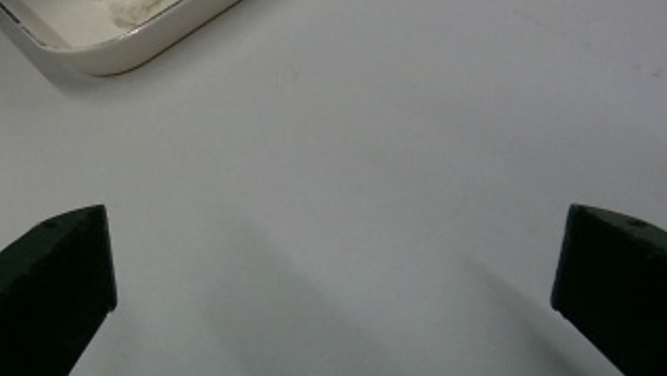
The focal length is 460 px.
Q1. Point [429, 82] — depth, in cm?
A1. 16.0

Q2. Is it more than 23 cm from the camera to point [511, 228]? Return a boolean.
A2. false

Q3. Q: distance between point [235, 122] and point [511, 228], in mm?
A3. 92

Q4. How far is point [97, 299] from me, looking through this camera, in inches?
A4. 3.1

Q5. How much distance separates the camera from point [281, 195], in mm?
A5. 136

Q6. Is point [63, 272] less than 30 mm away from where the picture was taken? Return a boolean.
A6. false

